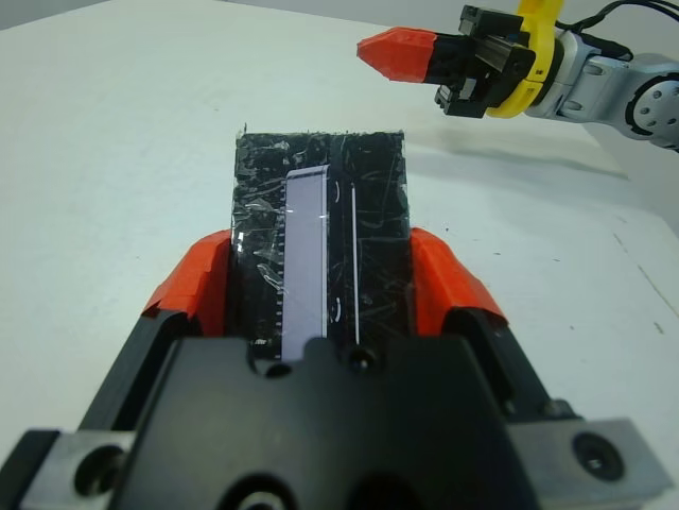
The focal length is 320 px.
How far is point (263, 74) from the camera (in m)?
0.355
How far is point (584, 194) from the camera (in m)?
0.243
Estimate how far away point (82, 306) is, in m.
0.140
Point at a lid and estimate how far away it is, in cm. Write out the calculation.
Location: (319, 256)
Edges: (233, 246), (410, 246)
Size in pixels = 410 - 233 = 177 px
Actual size ≈ 6.1 cm
Depth = focal length × actual size / size in pixels = 320 × 6.1 / 177 = 11.0 cm
